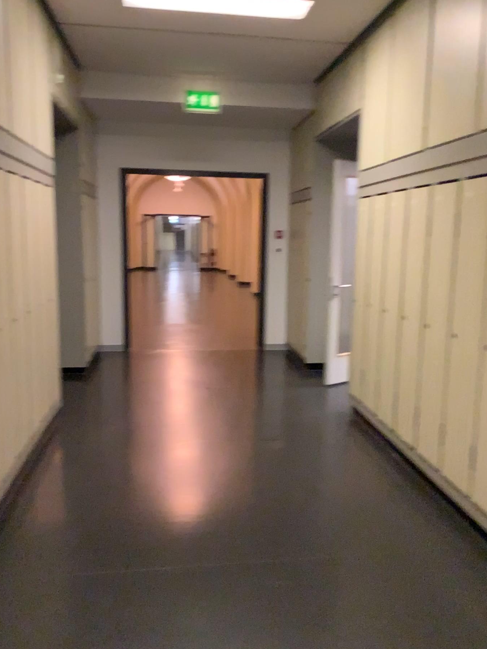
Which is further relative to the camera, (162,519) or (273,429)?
(273,429)

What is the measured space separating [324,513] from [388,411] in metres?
1.01

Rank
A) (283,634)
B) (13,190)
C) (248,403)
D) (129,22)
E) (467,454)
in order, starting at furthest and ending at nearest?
(248,403)
(129,22)
(13,190)
(467,454)
(283,634)

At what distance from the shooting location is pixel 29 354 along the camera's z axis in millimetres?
3500

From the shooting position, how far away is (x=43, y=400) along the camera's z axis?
3.63 meters

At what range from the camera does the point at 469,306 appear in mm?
2803

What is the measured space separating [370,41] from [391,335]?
2239 mm

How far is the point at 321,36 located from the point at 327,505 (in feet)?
10.8

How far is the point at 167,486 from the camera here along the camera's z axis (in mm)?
3320

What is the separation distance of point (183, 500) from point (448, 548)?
1.38 meters

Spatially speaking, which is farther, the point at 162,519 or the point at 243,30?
the point at 243,30

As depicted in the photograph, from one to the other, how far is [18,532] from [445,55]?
3.31 m

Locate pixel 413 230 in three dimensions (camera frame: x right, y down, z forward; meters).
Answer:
(1.04, -0.57, 3.47)

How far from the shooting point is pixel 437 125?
3086 millimetres

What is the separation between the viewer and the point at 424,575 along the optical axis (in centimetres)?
249

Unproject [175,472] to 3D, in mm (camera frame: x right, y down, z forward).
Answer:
(-415, 911, 3509)

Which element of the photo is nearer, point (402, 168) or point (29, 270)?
point (29, 270)

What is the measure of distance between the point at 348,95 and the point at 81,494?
3539 millimetres

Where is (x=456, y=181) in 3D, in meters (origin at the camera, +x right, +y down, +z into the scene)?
(1.14, -0.76, 3.03)

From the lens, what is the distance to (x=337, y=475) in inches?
138

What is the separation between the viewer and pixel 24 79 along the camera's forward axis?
297 cm

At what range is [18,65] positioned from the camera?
2923mm

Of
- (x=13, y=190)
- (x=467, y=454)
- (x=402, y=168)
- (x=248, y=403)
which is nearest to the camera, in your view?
(x=467, y=454)
